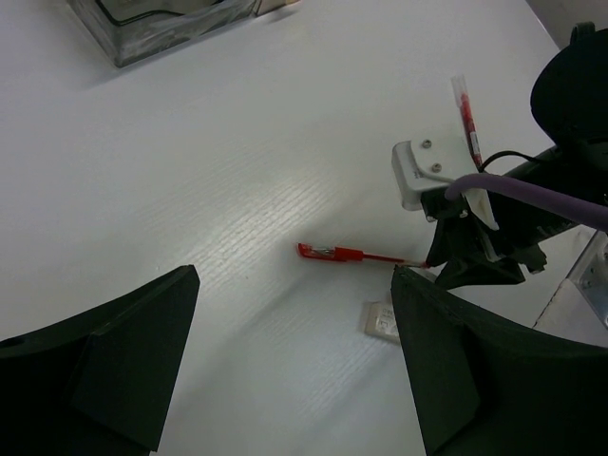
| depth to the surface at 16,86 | 11.2 inches |
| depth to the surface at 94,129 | 11.8 inches |
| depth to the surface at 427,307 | 4.1 inches |
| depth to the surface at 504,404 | 2.5 inches |
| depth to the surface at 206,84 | 13.7 inches |
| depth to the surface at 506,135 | 19.8 inches |
